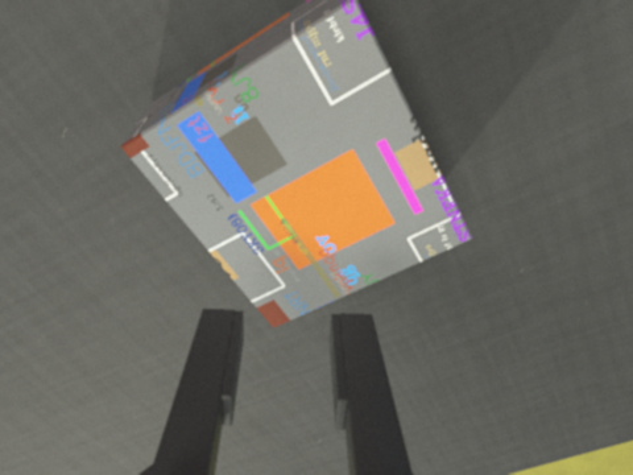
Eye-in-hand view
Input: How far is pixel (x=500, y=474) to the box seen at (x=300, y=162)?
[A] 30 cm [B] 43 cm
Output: A
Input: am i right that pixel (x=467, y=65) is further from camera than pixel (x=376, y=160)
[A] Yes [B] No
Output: A
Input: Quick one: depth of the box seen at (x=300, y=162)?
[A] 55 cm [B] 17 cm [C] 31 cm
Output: B
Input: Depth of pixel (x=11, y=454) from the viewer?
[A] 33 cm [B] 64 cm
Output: A
